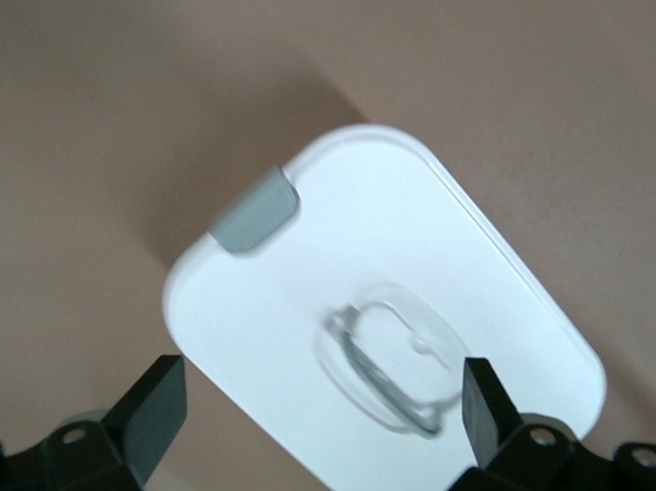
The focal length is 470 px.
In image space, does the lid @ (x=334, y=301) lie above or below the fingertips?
above
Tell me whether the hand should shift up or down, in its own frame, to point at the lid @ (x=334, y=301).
down
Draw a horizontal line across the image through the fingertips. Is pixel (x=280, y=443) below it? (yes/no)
yes
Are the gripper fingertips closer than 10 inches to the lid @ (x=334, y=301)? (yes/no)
yes
